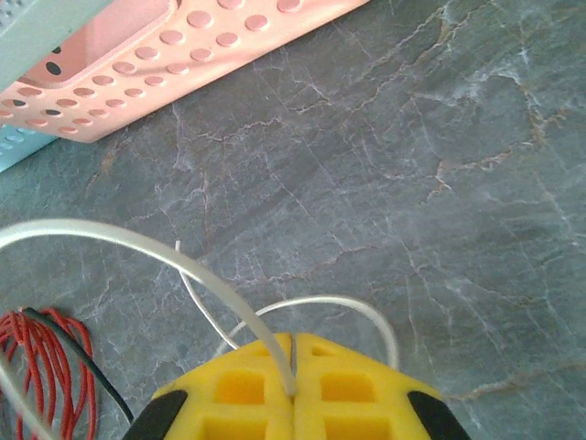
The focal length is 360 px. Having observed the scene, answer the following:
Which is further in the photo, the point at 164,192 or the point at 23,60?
the point at 164,192

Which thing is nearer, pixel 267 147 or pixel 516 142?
pixel 516 142

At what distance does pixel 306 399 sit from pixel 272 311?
8.9 cm

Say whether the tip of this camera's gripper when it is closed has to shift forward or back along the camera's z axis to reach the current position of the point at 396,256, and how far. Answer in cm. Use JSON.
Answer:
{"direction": "forward", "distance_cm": 3.3}

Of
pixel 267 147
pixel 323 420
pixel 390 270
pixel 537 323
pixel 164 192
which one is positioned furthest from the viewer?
pixel 164 192

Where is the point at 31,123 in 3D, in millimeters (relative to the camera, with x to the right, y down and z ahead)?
(-138, -49, 185)

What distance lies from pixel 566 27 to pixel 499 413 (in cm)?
11.9

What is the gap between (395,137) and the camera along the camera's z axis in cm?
13.1

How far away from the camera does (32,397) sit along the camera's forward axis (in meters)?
0.230

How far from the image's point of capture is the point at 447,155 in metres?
0.122

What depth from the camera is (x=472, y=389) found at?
4.36 inches

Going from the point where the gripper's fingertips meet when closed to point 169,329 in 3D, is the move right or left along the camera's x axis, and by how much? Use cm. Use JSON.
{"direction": "left", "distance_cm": 6.4}

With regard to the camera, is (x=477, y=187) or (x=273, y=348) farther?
(x=477, y=187)

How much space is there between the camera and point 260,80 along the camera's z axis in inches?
6.49

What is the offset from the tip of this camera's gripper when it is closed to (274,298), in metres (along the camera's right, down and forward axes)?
(-0.010, -0.001, 0.057)

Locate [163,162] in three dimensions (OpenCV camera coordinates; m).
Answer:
(-0.072, -0.029, 0.193)

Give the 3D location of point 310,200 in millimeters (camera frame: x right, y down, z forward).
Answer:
(6, -7, 146)

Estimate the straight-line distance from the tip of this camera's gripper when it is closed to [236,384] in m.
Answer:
0.025

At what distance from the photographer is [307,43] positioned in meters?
0.154

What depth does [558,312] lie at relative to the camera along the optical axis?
10.2 centimetres

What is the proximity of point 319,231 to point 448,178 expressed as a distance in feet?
0.168

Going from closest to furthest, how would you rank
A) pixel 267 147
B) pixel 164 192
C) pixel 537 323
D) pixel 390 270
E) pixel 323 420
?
pixel 323 420 → pixel 537 323 → pixel 390 270 → pixel 267 147 → pixel 164 192

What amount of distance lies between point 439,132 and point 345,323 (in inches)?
3.01

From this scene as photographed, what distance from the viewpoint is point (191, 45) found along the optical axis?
0.143 m

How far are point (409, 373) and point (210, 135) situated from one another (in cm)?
13.6

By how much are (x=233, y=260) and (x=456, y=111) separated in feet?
0.356

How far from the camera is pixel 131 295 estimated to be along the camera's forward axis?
0.195 meters
